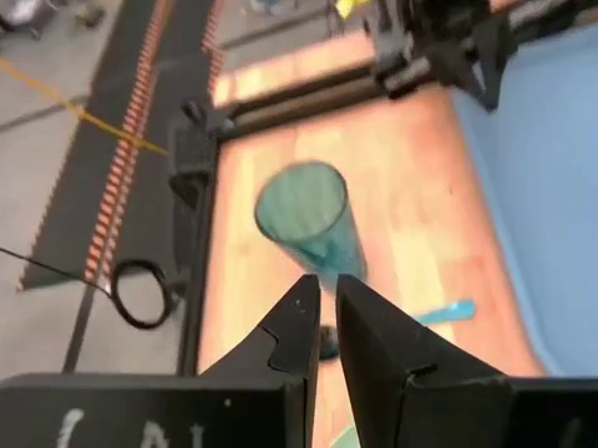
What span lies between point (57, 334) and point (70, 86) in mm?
1806

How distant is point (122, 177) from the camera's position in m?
2.027

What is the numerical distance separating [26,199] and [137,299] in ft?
3.799

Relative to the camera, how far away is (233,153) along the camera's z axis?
64.7 cm

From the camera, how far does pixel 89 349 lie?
62.07 inches

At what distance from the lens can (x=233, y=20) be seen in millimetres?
2392

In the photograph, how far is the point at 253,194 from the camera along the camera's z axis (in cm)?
59.0

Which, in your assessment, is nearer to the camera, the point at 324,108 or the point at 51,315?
the point at 324,108

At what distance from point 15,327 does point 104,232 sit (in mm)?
570

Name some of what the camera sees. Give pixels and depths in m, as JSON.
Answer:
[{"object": "cup", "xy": [310, 220], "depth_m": 0.411}]

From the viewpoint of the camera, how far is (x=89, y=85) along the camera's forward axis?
2610 millimetres

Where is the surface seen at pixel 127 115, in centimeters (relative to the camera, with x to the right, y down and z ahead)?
(-98.0, -62.3, 228.7)

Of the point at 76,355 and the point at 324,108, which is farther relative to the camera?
the point at 76,355

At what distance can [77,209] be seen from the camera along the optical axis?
2.016m

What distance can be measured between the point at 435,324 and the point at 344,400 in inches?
4.79

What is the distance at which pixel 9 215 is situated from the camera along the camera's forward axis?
220.2 centimetres

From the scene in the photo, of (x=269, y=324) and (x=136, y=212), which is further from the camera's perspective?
(x=136, y=212)

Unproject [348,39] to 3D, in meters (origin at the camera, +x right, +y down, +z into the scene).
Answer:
(0.082, -0.311, 0.680)
